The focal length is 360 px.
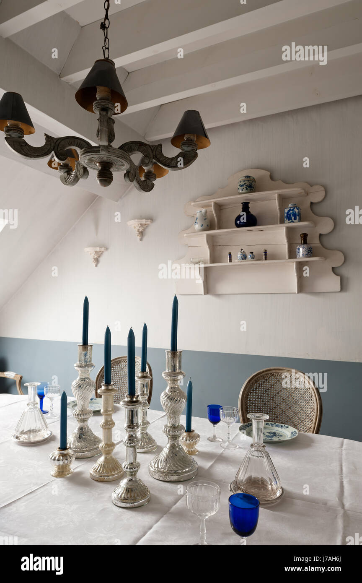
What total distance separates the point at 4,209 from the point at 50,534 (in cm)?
260

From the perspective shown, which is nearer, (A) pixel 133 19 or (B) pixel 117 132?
(A) pixel 133 19

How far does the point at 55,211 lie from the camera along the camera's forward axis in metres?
3.20

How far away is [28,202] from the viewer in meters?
2.93

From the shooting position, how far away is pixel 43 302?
367 cm

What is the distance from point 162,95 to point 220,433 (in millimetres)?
2081

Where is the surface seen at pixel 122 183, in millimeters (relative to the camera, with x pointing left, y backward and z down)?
(520, -3188, -960)

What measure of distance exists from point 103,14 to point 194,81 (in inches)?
24.5

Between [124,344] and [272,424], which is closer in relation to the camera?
[272,424]

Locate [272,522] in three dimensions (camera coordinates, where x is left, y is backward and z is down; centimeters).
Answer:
(-22, -86, 55)

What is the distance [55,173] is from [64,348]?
1703mm

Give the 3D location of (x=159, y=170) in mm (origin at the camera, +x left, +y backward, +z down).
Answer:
(91, -1543, -522)

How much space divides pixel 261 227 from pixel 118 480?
6.21ft

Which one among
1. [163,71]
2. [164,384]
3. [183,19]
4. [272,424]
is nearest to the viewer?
[272,424]

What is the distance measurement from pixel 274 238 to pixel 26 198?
1972 mm

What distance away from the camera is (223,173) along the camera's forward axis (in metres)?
2.82

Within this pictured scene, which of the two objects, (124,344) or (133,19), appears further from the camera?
(124,344)

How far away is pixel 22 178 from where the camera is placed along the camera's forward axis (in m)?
2.70

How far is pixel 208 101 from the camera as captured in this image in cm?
268

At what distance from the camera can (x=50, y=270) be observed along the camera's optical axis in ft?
11.9

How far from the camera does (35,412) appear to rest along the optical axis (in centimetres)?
133

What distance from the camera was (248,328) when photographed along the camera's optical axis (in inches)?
106
